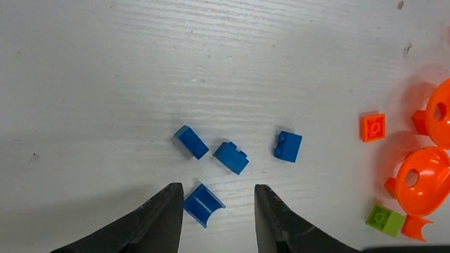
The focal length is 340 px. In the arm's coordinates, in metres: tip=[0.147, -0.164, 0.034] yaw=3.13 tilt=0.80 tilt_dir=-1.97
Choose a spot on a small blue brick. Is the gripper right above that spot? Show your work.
Small blue brick: at (233, 157)
Spot straight below the gripper: (202, 174)
Error right in the image ≈ 0.016 m
Error up in the image ≈ 0.009 m
Image right, in the arm's axes = (cos(yaw), sin(yaw)) = (cos(3.13), sin(3.13)) = (-1.000, 0.012)
Image up, in the arm's axes = (-sin(yaw), cos(yaw)) = (-0.012, -1.000)
Move = error right × image right + error up × image up = 0.016 × (-1.000, 0.012) + 0.009 × (-0.012, -1.000) = (-0.016, -0.009) m
New position = tip + move = (0.147, -0.164) + (-0.016, -0.009) = (0.131, -0.173) m
Distance to move = √((-0.016)² + (-0.009)²) = 0.018 m
Lined up (within 0.02 m)? 0.018 < 0.02, so yes
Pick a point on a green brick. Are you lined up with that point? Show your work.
Green brick: at (384, 220)
Spot straight below the gripper: (202, 174)
Error right in the image ≈ 0.120 m
Error up in the image ≈ -0.041 m
Image right, in the arm's axes = (cos(yaw), sin(yaw)) = (cos(3.13), sin(3.13)) = (-1.000, 0.012)
Image up, in the arm's axes = (-sin(yaw), cos(yaw)) = (-0.012, -1.000)
Move = error right × image right + error up × image up = 0.120 × (-1.000, 0.012) + (-0.041) × (-0.012, -1.000) = (-0.120, 0.042) m
New position = tip + move = (0.147, -0.164) + (-0.120, 0.042) = (0.027, -0.122) m
Distance to move = √((-0.120)² + 0.042²) = 0.127 m
Lined up (within 0.02 m)? 0.127 ≥ 0.02, so no
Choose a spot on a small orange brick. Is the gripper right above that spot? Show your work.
Small orange brick: at (372, 124)
Spot straight below the gripper: (202, 174)
Error right in the image ≈ 0.109 m
Error up in the image ≈ 0.023 m
Image right, in the arm's axes = (cos(yaw), sin(yaw)) = (cos(3.13), sin(3.13)) = (-1.000, 0.012)
Image up, in the arm's axes = (-sin(yaw), cos(yaw)) = (-0.012, -1.000)
Move = error right × image right + error up × image up = 0.109 × (-1.000, 0.012) + 0.023 × (-0.012, -1.000) = (-0.109, -0.022) m
New position = tip + move = (0.147, -0.164) + (-0.109, -0.022) = (0.038, -0.186) m
Distance to move = √((-0.109)² + (-0.022)²) = 0.111 m
Lined up (within 0.02 m)? 0.111 ≥ 0.02, so no
